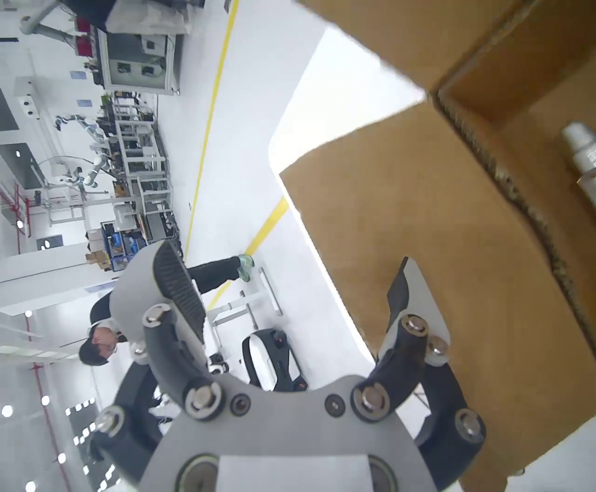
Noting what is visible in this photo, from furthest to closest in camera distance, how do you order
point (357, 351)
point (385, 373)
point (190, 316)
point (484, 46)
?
1. point (357, 351)
2. point (484, 46)
3. point (190, 316)
4. point (385, 373)

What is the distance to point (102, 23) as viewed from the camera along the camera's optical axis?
1.710 m

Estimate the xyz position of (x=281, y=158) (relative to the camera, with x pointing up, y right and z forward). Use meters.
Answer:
(0.224, -0.022, 0.556)

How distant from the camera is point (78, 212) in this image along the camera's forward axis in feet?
15.911

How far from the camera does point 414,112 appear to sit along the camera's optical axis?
157mm

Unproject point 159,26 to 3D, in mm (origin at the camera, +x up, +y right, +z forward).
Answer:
(2074, -1220, 1901)

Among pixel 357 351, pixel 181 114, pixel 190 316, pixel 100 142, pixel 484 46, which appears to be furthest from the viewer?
pixel 100 142

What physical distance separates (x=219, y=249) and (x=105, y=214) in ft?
14.102

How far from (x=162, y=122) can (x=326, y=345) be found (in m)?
4.413

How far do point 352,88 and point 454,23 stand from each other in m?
0.287

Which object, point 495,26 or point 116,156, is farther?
point 116,156

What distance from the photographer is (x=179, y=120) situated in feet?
9.988

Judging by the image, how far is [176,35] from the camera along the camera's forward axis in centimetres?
237.8

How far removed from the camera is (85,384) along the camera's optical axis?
5.252m

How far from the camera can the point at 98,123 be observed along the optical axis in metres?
4.169

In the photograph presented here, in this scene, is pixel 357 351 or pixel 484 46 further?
pixel 357 351

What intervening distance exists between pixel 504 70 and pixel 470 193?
10.0 centimetres

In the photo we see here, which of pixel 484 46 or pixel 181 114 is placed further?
pixel 181 114

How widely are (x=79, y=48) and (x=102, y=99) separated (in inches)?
94.96

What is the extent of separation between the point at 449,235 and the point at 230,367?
4443 mm

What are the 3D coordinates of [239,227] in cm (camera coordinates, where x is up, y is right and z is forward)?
(21.4, -51.4, 228.7)

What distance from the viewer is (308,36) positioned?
1092 millimetres

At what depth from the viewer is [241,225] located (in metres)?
2.241
